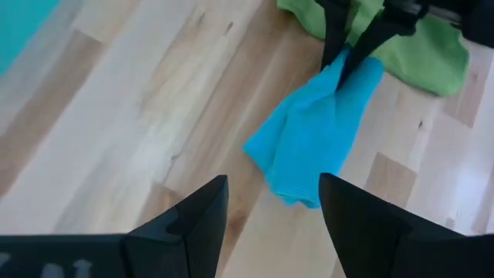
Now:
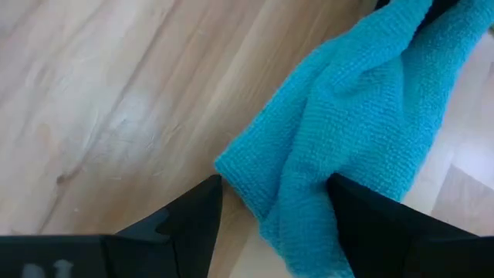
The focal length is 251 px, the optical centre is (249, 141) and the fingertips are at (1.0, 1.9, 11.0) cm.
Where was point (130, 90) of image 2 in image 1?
[201, 120]
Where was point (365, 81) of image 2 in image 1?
[315, 107]
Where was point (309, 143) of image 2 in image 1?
[288, 137]
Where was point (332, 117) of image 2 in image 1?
[299, 124]
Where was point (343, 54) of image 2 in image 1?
[304, 94]
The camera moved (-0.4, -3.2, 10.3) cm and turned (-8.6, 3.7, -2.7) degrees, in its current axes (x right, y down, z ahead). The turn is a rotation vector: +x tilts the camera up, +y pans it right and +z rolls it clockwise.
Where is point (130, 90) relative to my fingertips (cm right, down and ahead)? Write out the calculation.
In image 1: (201, 120)
Lens distortion: small
With the camera's turn undone = (201, 120) rotated by (8.6, -3.7, 2.7) degrees = (185, 78)
Shift in x = 185 - 130 = 55 px
Pixels from centre = 185 - 249 = -64 px
Depth = (focal length · move right - pixels from centre · move ahead) / shift = (251 · (-0.4) - (-64) · 10.3) / 55 = (-100.4 - (-659.2)) / 55 = 558.8 / 55 = 10.2 cm
Right of the camera = (x - centre x) · depth / focal length = (130 - 249) · 10.2 / 251 = -4.8 cm
Down from the camera = (y - centre y) · depth / focal length = (90 - 141) · 10.2 / 251 = -2.1 cm
From the fingertips = (right, down, depth) - fingertips = (-4.8, -2.1, 10.2) - (1.0, 1.9, 11.0) = (-5.8, -4.0, -0.8) cm
Between the fingers? no
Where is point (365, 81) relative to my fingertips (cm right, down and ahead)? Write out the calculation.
In image 1: (315, 107)
Lens distortion: small
With the camera's turn undone = (315, 107) rotated by (8.6, -3.7, 2.7) degrees = (302, 71)
Shift in x = 302 - 365 = -63 px
Pixels from centre = 302 - 249 = 53 px
Depth = (focal length · move right - pixels from centre · move ahead) / shift = (251 · (-0.4) - 53 · 10.3) / (-63) = (-100.4 - 545.9) / (-63) = -646.3 / (-63) = 10.3 cm
Right of the camera = (x - centre x) · depth / focal length = (365 - 249) · 10.3 / 251 = 4.8 cm
Down from the camera = (y - centre y) · depth / focal length = (81 - 141) · 10.3 / 251 = -2.5 cm
From the fingertips = (right, down, depth) - fingertips = (4.8, -2.5, 10.3) - (1.0, 1.9, 11.0) = (3.8, -4.4, -0.7) cm
Between the fingers? no
